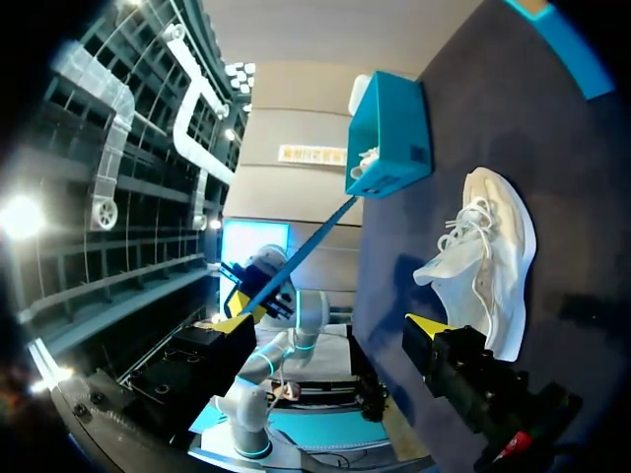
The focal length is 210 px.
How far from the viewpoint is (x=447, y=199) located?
0.38 meters

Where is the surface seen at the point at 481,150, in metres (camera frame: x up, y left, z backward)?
(0.163, -0.269, -0.267)

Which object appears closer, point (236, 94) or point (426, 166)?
point (426, 166)

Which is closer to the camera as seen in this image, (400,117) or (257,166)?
(400,117)

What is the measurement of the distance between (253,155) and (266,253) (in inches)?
85.46

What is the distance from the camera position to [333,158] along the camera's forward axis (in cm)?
225.2

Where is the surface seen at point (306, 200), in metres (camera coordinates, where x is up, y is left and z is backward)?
(0.436, 0.242, -2.122)

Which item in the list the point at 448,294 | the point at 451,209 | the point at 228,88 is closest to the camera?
the point at 448,294

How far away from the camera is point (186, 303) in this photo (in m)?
5.36

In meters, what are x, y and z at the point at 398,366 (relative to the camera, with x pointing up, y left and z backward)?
(-0.355, -0.199, -0.497)

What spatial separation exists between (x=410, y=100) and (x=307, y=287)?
1.95 meters

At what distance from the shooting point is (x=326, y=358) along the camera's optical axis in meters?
0.92

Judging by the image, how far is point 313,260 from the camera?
2104mm

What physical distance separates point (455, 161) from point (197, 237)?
7388mm

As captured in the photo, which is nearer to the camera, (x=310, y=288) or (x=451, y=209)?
(x=451, y=209)

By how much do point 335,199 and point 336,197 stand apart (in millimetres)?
26

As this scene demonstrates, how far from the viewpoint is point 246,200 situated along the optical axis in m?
2.01

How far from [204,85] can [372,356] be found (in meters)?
6.47

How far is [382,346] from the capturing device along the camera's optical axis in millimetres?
639

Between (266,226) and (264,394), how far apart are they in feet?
5.33

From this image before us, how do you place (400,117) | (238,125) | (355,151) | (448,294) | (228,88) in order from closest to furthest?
(448,294) → (400,117) → (355,151) → (228,88) → (238,125)

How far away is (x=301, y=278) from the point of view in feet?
6.89

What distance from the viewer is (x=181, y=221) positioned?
5.21 m
